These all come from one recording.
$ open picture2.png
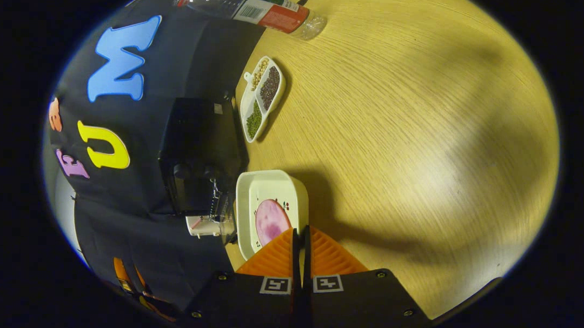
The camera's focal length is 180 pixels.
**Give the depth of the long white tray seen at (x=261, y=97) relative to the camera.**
Around 28.2 centimeters

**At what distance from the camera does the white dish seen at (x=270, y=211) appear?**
Around 19.0 centimeters

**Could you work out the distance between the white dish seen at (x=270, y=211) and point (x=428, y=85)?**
Around 20.3 centimeters

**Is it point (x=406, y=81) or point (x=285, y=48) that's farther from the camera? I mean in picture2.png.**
Point (x=285, y=48)

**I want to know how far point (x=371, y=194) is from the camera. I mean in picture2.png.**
Around 13.0 centimeters

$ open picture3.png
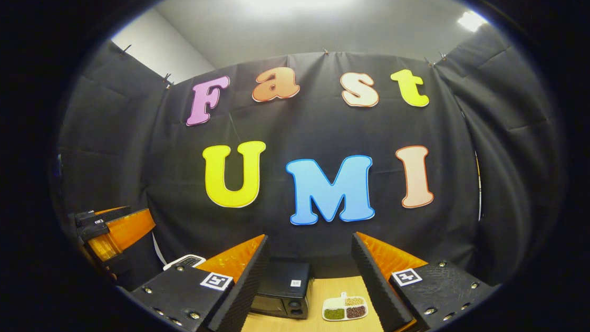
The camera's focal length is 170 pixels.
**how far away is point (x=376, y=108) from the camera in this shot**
Around 70.2 centimeters

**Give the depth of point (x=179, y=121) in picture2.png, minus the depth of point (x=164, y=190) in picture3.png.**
-32.1 centimeters

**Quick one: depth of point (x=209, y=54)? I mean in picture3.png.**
Around 168.2 centimeters

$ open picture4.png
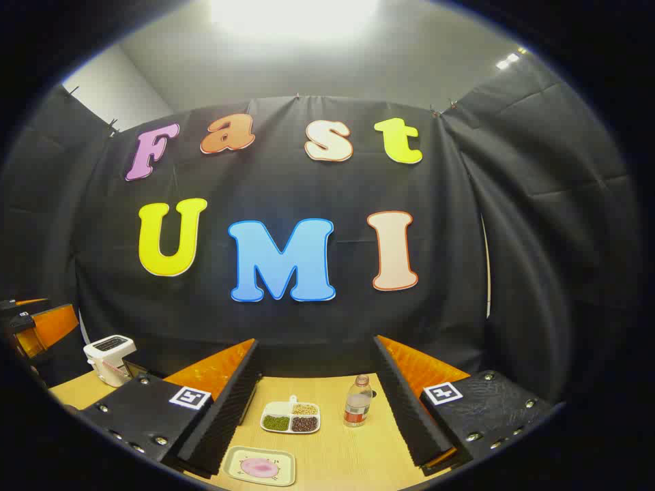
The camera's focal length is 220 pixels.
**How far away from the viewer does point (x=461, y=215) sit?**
Around 80.3 centimeters

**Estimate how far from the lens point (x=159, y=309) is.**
Around 62.2 centimeters

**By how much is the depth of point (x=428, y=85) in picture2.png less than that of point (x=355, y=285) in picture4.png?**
66.0 centimeters

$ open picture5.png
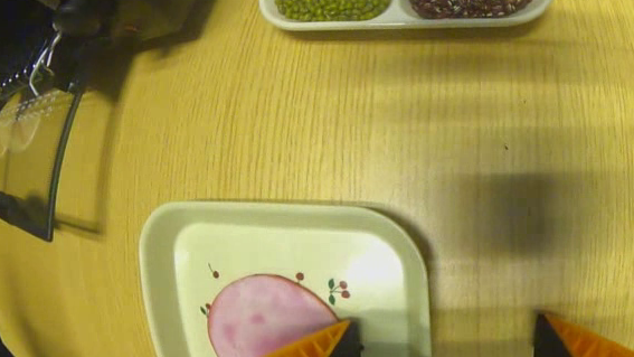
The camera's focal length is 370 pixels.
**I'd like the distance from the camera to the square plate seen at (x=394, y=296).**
Around 14.7 centimeters

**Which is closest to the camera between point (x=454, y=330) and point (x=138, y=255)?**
Point (x=454, y=330)

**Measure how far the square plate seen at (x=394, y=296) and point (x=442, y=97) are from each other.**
Around 10.3 centimeters

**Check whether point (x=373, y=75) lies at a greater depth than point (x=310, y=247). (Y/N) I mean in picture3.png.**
Y

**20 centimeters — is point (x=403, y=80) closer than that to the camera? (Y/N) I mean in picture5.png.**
Y

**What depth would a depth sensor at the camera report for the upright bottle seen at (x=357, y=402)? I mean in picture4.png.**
Around 37.2 centimeters

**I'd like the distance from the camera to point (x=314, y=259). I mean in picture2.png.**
Around 9.1 centimeters

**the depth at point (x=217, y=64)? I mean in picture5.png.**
Around 20.6 centimeters

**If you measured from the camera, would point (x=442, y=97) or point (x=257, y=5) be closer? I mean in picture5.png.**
Point (x=442, y=97)

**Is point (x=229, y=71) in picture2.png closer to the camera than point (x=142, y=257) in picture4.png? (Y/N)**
Y

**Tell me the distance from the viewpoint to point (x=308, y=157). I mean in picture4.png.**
Around 80.2 centimeters

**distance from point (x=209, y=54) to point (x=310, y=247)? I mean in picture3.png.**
Around 278.1 centimeters

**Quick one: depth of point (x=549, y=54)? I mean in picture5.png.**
Around 13.5 centimeters

